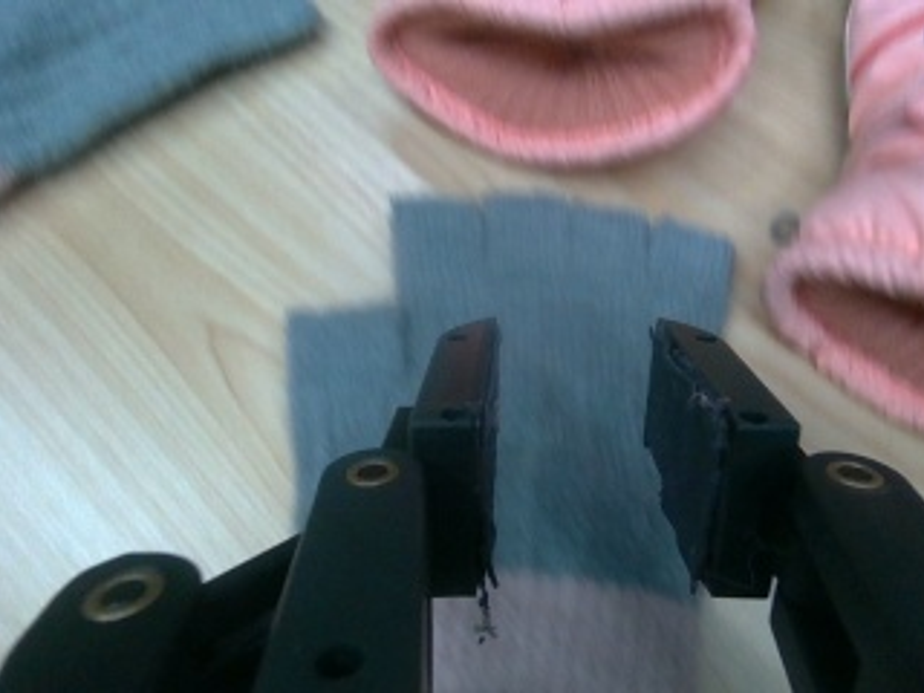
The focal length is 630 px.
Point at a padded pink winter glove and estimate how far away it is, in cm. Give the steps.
Pixel: (570, 82)
Edge pixels: (391, 83), (737, 83)
Span in the image = 737 - 391 = 346 px
Actual span ≈ 9.6 cm
Depth = focal length · actual span / span in the image = 630 · 9.6 / 346 = 17.5 cm
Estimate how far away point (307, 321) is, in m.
0.153
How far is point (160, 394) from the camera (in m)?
0.155
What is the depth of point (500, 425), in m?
0.144
